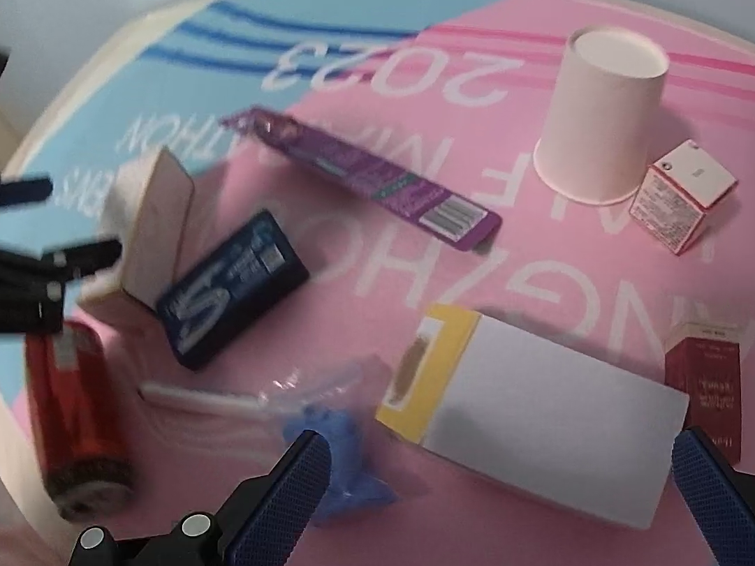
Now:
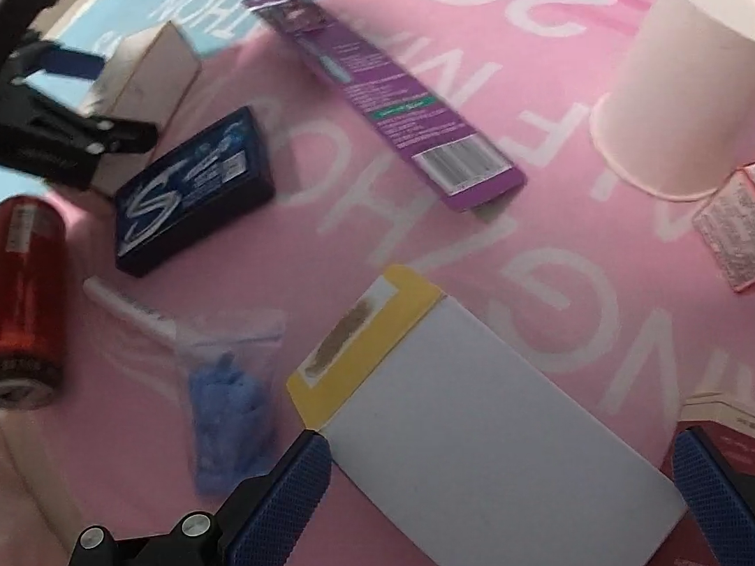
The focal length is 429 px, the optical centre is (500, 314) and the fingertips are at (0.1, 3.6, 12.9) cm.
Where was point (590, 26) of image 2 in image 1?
[510, 89]
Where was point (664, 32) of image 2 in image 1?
[572, 89]
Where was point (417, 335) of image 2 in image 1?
[470, 349]
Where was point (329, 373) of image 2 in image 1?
[412, 396]
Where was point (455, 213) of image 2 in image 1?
[463, 254]
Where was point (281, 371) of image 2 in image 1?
[366, 408]
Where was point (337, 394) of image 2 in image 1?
[424, 409]
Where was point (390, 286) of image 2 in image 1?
[435, 320]
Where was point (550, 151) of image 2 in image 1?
[512, 193]
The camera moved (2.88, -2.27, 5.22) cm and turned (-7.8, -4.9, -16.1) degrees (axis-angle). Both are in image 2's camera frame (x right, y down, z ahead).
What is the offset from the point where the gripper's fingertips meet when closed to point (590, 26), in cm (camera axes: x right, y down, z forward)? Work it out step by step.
Match in image 1: (510, 89)
Lens distortion: too large to triangulate
Estimated depth ≈ 20.1 cm
Right of the camera ≈ 5.2 cm
Down from the camera ≈ -16.5 cm
From the fingertips = (right, down, depth) − fingertips = (5.2, -16.5, 20.1) − (0.1, 3.6, 12.9) = (5.1, -20.1, 7.2) cm
Between the fingers? no
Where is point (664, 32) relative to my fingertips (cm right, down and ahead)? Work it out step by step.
Match in image 1: (572, 89)
Lens distortion: too large to triangulate
Estimated depth ≈ 11.4 cm
Right of the camera ≈ 5.6 cm
Down from the camera ≈ -9.6 cm
From the fingertips = (right, down, depth) − fingertips = (5.6, -9.6, 11.4) − (0.1, 3.6, 12.9) = (5.5, -13.2, -1.5) cm
Between the fingers? no
